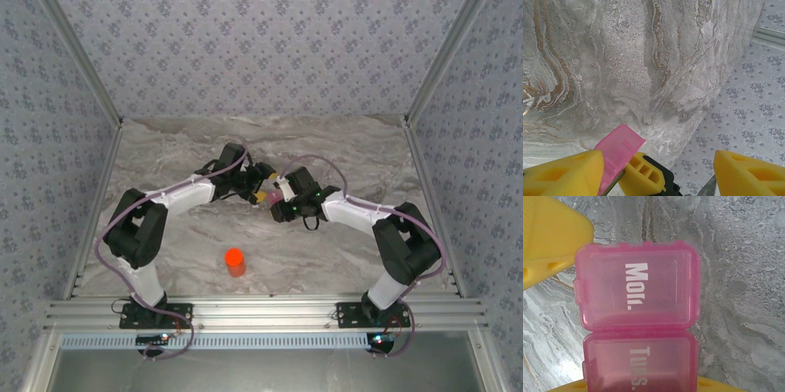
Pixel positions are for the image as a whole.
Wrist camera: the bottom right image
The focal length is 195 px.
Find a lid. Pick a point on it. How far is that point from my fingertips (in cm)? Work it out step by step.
Where the fingertips would meet: at (642, 385), depth: about 9.3 cm
Lid: at (638, 284), depth: about 6.1 cm
Forward = object depth - fingertip depth = 6.1 - 9.3 = -3.2 cm
Right of the fingertips: about -0.2 cm
Down from the fingertips: about -4.4 cm
Distance = sqrt(forward^2 + right^2 + down^2) = sqrt((-3.2)^2 + (-0.2)^2 + (-4.4)^2) = 5.4 cm
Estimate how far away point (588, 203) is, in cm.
16.6
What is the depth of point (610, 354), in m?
0.065
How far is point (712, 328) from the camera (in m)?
0.133
